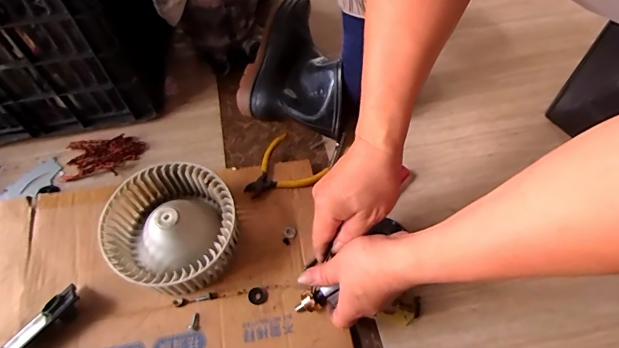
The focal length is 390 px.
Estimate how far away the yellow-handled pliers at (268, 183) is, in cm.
52.9
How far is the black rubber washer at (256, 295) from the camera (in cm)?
44.6
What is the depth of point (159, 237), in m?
0.415
